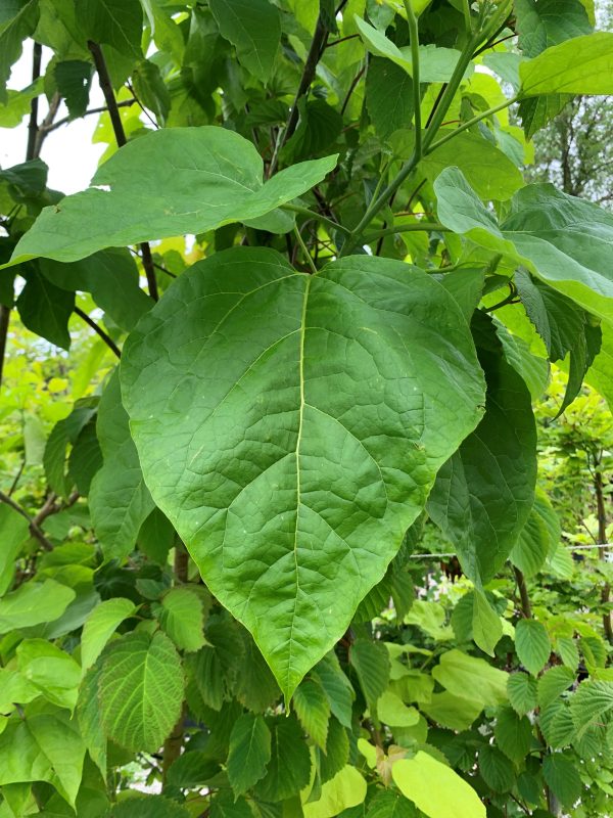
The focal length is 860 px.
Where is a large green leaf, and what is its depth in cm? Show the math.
Location: (296, 432)
Edges: (281, 686), (327, 266)
Apparent size = sqrt((327 - 281)**2 + (686 - 266)**2) = 423 px
True size ~ 25.0 cm
Depth = focal length * true size / apparent size = 860 * 25.0 / 423 = 50.8 cm
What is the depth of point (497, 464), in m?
0.638
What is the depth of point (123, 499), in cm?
69.1
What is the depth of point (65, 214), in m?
0.513
